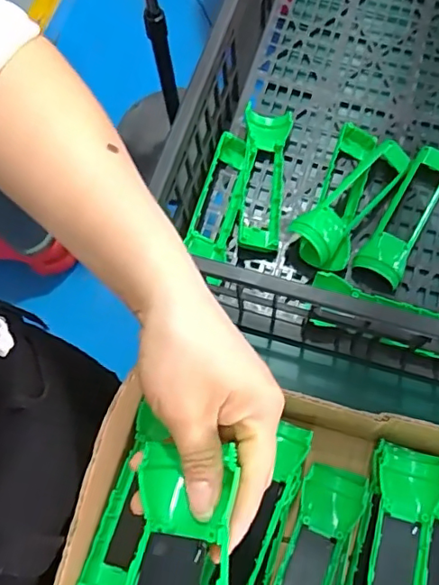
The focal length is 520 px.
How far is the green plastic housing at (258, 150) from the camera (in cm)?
55.9
